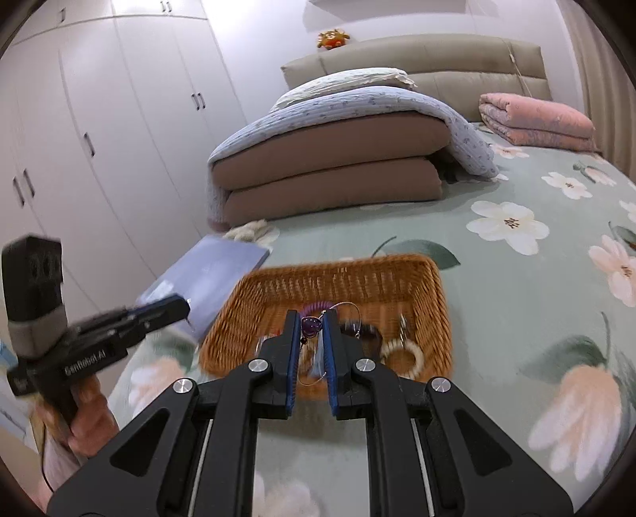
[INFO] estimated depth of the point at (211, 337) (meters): 0.296
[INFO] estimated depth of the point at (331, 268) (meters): 0.346
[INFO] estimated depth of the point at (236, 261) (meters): 0.511
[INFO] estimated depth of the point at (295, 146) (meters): 0.559
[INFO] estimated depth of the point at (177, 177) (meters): 1.249
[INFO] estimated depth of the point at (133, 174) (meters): 0.971
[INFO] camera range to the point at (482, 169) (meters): 0.498
